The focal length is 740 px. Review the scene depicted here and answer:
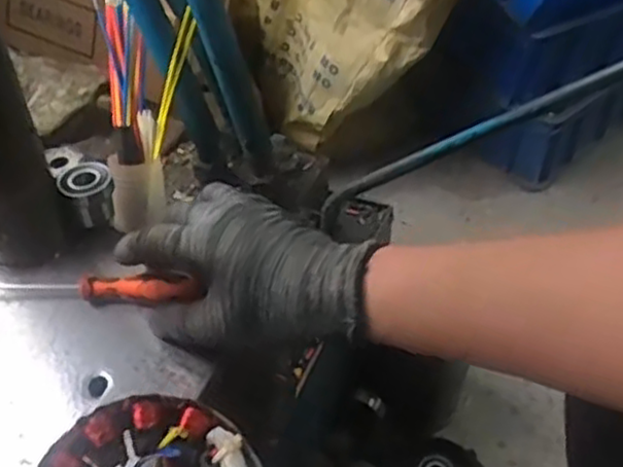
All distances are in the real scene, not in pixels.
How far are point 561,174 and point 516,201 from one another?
0.484 feet

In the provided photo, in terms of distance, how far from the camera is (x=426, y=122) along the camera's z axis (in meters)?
1.476

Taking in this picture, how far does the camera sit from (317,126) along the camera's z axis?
45.65 inches

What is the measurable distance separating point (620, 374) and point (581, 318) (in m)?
0.034

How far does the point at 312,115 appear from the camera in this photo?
115.0cm

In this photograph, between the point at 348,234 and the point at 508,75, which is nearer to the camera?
the point at 348,234

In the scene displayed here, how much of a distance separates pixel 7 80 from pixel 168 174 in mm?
300

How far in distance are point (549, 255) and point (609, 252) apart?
0.097 ft

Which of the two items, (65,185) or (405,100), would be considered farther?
(405,100)

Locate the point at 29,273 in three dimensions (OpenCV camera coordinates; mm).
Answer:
(-204, 29, 529)

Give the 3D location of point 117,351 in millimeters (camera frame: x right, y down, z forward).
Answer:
(-126, 77, 477)

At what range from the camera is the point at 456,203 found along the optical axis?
1253 millimetres

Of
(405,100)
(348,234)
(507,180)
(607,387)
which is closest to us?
(607,387)

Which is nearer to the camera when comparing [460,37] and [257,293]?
[257,293]

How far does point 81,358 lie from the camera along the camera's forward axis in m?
0.472

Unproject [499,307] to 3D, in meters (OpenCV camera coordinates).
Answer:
(0.102, 0.040, 0.404)

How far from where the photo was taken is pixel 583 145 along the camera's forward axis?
1418 millimetres

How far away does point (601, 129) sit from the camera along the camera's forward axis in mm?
1388

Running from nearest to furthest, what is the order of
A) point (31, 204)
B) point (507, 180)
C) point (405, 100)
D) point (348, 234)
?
point (31, 204)
point (348, 234)
point (507, 180)
point (405, 100)

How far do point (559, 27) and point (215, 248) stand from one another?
33.91 inches

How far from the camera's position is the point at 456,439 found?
36.15 inches

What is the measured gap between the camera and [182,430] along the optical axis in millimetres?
282

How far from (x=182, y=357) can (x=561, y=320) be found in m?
0.230
